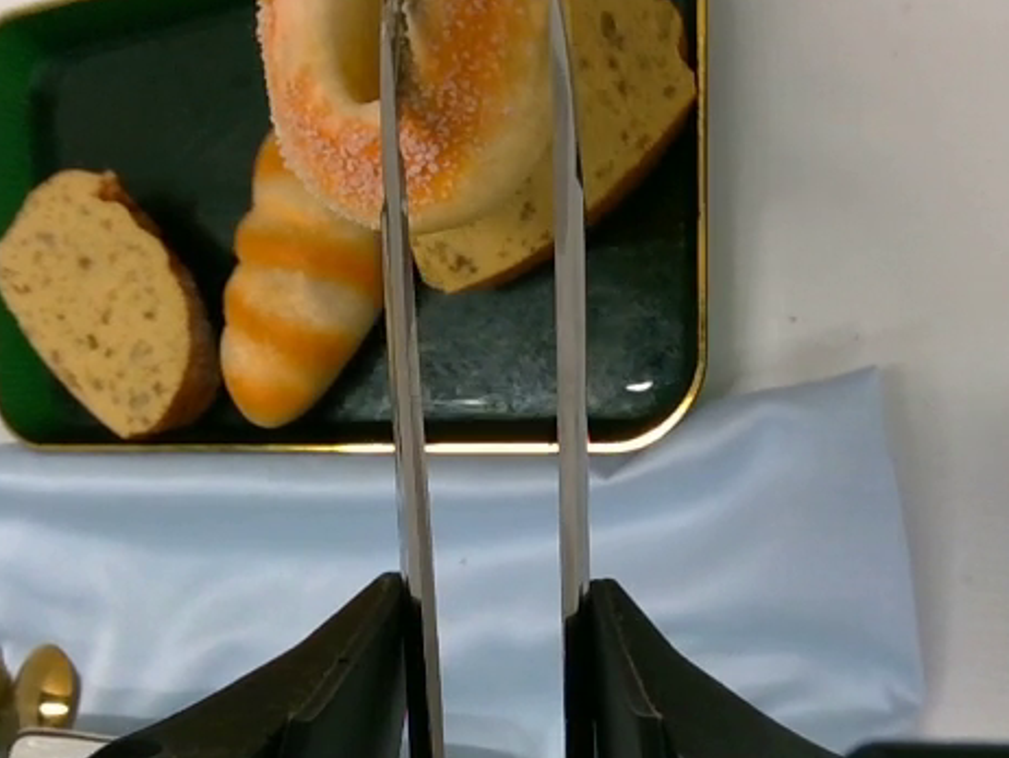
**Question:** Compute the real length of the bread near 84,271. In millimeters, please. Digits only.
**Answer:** 116

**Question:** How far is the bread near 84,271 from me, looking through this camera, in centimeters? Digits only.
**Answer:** 34.0

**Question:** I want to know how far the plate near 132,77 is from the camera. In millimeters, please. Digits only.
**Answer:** 352

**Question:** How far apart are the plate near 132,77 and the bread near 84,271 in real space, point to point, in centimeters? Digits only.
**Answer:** 8.6

